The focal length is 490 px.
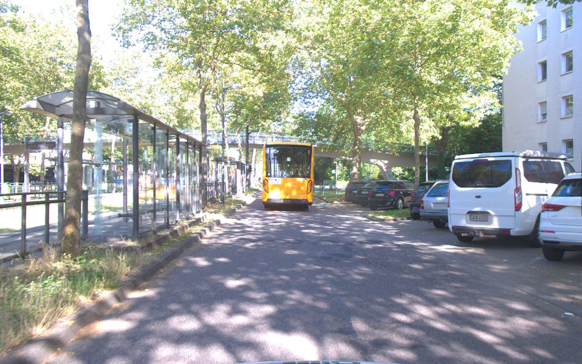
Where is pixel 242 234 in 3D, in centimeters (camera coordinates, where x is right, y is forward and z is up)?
(-148, 1368, -149)

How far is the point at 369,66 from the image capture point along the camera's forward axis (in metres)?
18.5

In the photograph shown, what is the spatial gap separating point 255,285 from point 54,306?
2.98 m

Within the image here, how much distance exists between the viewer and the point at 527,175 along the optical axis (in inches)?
419

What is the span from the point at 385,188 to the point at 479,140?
126 feet

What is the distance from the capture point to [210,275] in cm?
795

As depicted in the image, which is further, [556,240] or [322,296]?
[556,240]

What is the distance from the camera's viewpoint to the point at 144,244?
941 centimetres

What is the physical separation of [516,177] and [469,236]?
7.21 feet

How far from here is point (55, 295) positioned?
206 inches

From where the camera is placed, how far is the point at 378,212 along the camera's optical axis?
70.3 ft

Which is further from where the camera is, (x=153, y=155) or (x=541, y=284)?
(x=153, y=155)

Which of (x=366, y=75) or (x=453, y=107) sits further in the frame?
(x=453, y=107)

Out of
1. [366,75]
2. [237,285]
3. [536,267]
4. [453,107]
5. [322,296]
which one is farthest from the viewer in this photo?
[453,107]

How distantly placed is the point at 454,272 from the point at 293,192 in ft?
50.6

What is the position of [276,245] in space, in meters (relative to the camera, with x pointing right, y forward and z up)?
(-0.45, 11.69, -1.51)

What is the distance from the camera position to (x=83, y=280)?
5810mm

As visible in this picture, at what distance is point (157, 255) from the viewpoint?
8.72 meters

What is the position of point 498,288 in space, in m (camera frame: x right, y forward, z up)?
(2.98, 7.20, -1.53)

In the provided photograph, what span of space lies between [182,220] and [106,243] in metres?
4.48

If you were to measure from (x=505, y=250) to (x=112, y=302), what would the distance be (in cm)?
821

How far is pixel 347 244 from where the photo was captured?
38.9ft

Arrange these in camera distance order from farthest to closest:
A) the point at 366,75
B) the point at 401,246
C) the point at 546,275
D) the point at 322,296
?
the point at 366,75 → the point at 401,246 → the point at 546,275 → the point at 322,296
